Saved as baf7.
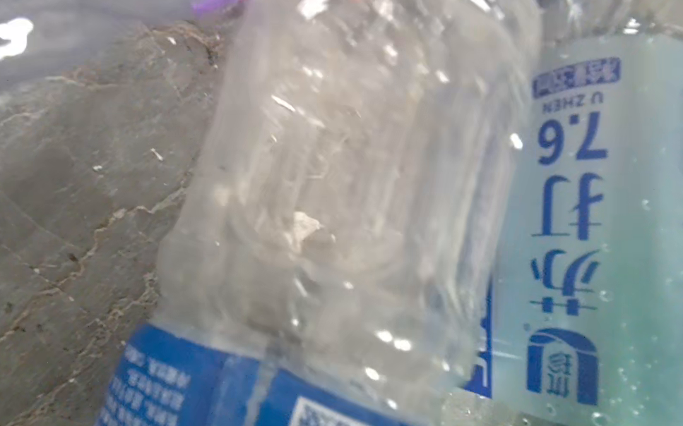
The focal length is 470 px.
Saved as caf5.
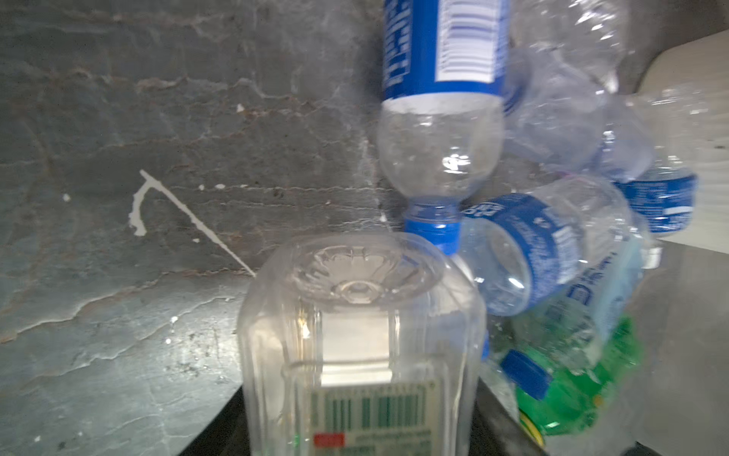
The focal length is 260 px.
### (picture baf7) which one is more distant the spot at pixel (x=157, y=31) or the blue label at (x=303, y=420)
spot at pixel (x=157, y=31)

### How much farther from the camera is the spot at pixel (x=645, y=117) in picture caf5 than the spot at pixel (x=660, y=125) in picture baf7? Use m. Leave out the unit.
0.107

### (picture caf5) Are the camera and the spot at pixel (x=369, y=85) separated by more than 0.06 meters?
yes

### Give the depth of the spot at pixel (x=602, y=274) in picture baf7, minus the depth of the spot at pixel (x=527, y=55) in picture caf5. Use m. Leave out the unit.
-0.030

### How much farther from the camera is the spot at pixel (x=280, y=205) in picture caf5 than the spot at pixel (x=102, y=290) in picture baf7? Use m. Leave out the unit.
0.026

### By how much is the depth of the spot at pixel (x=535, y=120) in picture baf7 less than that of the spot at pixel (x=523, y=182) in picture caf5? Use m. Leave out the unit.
0.097

